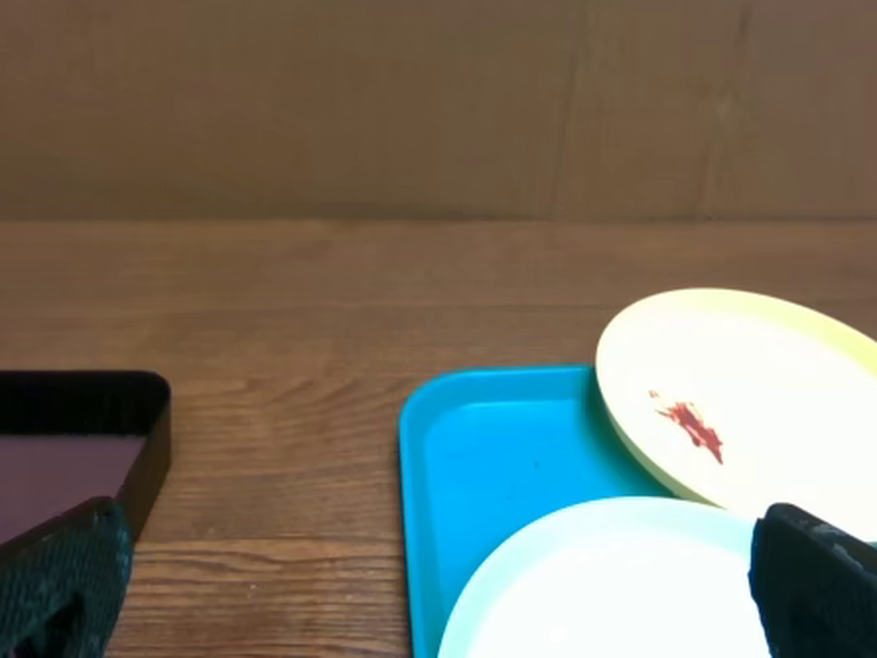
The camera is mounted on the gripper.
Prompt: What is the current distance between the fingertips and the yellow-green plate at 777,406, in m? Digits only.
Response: 0.335

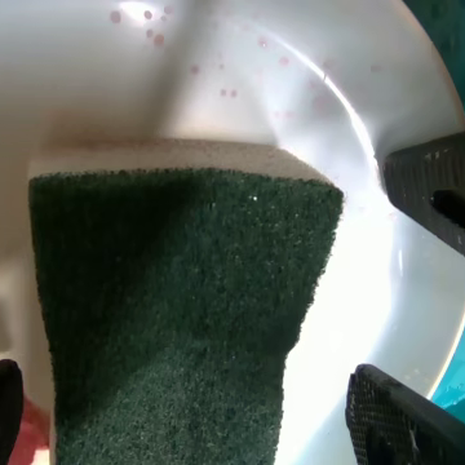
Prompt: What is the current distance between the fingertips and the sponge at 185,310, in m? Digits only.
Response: 0.026

